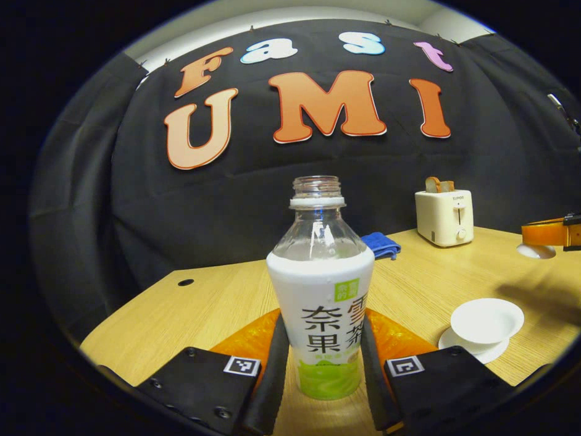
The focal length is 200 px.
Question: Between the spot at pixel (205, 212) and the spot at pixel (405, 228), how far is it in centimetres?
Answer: 68.8 cm

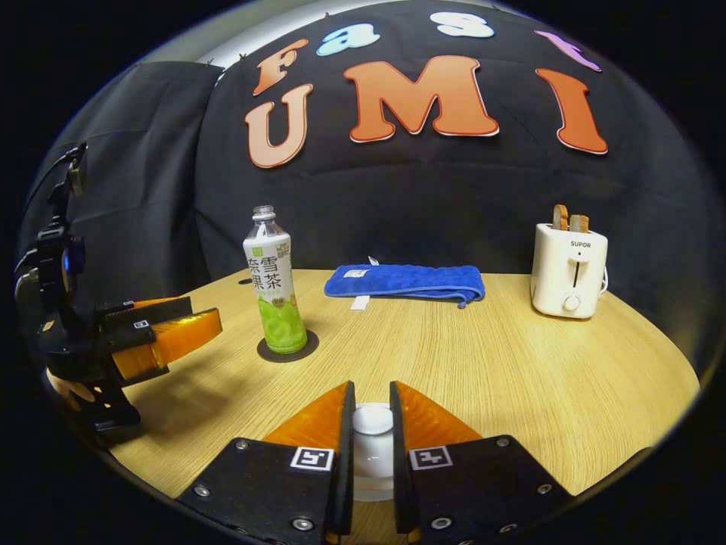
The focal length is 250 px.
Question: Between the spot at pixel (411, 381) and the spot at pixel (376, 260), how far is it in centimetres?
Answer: 46.9 cm

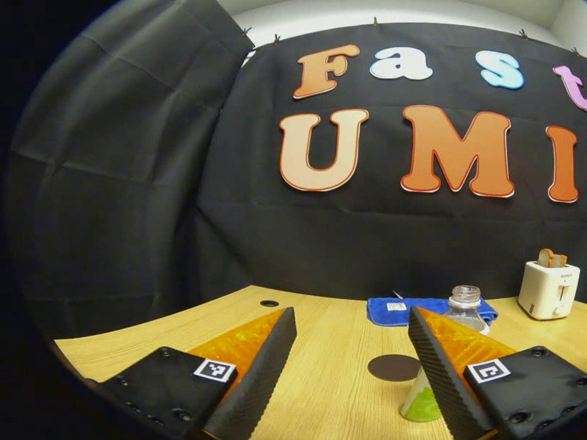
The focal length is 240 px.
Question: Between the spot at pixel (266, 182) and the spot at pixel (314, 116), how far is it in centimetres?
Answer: 31.3 cm

